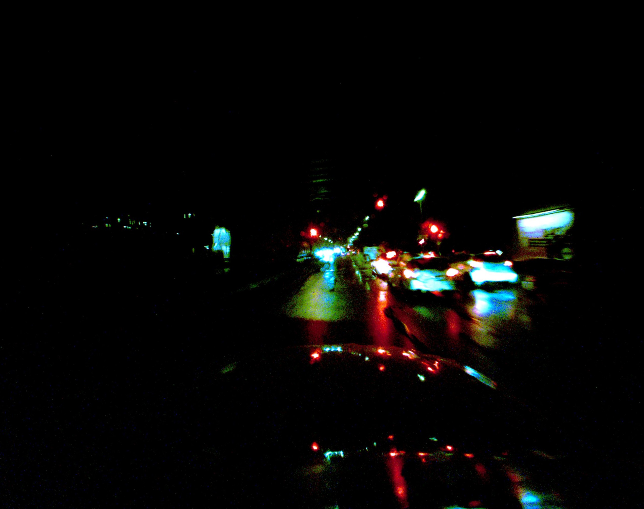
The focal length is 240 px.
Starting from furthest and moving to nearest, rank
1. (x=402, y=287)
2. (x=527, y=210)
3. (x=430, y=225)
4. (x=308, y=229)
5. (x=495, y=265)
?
1. (x=430, y=225)
2. (x=308, y=229)
3. (x=527, y=210)
4. (x=495, y=265)
5. (x=402, y=287)

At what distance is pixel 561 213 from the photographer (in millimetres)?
12341

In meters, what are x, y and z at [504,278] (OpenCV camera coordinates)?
(6.99, 0.99, 9.46)

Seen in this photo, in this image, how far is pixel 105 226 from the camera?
978 inches

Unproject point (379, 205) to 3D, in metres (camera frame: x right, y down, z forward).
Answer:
(5.09, -4.52, 23.15)

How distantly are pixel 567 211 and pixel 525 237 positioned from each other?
9.66ft

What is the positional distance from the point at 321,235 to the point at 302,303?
5404 centimetres

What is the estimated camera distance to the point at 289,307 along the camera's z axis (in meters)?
6.76

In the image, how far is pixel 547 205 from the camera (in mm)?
13319

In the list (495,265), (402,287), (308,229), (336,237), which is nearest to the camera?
(402,287)

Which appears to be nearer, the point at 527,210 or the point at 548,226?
the point at 548,226

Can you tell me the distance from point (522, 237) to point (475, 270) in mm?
8452

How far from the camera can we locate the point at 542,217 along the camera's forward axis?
13509 millimetres

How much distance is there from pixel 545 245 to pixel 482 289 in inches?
295

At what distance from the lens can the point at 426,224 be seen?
127ft

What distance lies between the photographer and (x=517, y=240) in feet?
51.0

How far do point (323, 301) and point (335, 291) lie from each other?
192cm

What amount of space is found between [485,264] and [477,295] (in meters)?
2.36

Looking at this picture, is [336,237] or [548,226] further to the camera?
[336,237]

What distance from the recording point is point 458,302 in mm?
6962

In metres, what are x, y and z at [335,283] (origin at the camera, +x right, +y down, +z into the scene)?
(0.40, 1.37, 10.98)

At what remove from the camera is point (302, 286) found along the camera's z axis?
10611 millimetres

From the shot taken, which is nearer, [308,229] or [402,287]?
[402,287]
